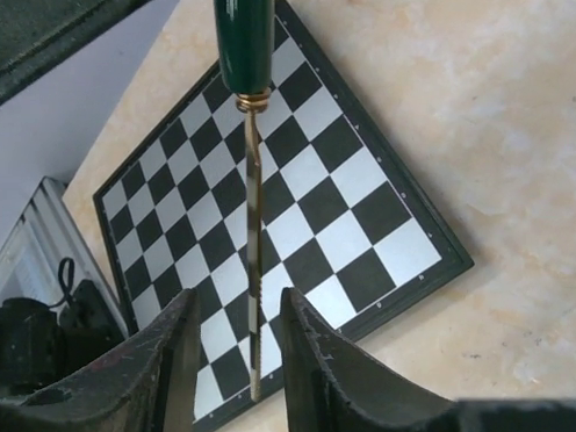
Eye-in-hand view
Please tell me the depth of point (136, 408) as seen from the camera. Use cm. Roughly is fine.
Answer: 7
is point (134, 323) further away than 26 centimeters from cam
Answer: yes
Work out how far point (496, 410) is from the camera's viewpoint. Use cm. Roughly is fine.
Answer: 3
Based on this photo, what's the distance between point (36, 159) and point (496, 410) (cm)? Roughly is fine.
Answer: 75
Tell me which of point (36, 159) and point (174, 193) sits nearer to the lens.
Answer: point (174, 193)
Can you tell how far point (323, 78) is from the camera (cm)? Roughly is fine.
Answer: 43
